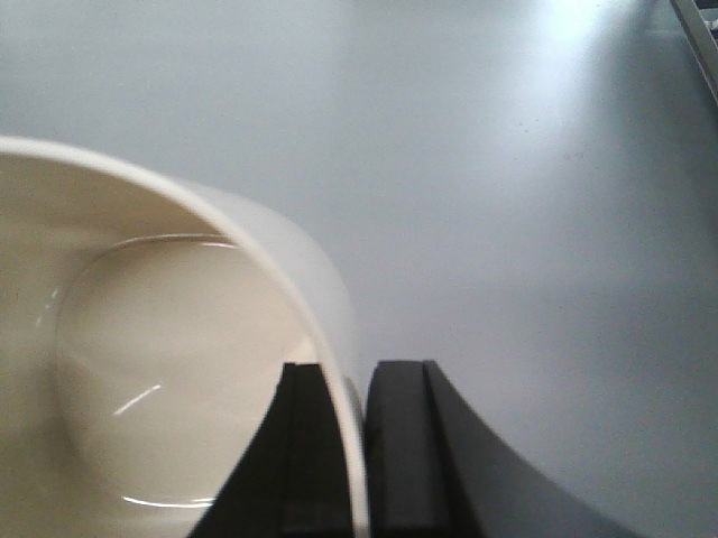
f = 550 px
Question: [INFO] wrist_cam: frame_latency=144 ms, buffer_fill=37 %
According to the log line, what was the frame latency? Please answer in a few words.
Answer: 144 ms

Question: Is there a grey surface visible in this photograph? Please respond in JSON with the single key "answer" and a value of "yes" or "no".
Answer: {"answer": "yes"}

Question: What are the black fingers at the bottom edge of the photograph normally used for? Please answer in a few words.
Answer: Gripping and holding objects

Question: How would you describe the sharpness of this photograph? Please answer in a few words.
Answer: Slightly soft and blurry

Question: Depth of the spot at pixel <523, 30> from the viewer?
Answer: 6.1 feet.

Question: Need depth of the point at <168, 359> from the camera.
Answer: 0.5 feet.

